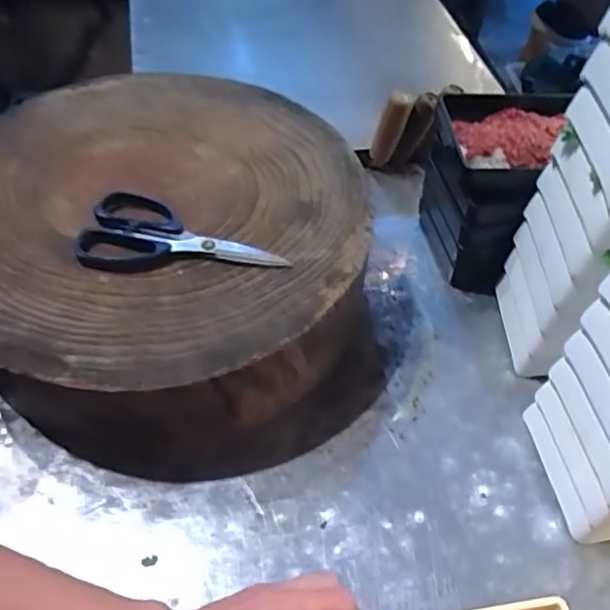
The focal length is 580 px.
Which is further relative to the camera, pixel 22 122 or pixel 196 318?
pixel 22 122

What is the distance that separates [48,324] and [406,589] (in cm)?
35.0

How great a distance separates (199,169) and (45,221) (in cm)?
15.2

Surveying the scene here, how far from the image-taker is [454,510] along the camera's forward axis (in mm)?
488

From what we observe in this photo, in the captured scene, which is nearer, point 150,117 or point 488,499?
point 488,499

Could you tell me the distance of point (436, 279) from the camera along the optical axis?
67.0 centimetres

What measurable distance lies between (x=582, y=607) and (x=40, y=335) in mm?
474

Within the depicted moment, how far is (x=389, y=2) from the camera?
41.78 inches

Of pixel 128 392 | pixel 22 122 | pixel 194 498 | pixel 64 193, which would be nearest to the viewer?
pixel 128 392

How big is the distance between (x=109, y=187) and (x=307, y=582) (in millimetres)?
391

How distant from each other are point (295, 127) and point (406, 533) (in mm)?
426

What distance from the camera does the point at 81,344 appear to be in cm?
46.1

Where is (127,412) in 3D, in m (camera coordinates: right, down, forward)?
(-0.139, 0.085, 0.459)

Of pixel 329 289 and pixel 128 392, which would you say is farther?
pixel 329 289

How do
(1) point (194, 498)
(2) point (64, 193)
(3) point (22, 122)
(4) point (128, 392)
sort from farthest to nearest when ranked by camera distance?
(3) point (22, 122) > (2) point (64, 193) > (1) point (194, 498) > (4) point (128, 392)

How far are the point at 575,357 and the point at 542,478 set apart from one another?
4.79 inches

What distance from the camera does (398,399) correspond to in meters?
0.558

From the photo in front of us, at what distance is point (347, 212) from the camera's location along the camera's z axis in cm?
55.2

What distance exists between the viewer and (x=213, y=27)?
1.059 metres

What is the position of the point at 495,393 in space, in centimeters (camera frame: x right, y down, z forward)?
(18.9, 8.8, 56.4)

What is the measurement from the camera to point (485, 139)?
0.575m

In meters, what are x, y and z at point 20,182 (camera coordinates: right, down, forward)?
(-0.265, -0.114, 0.561)

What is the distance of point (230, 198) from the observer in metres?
0.565
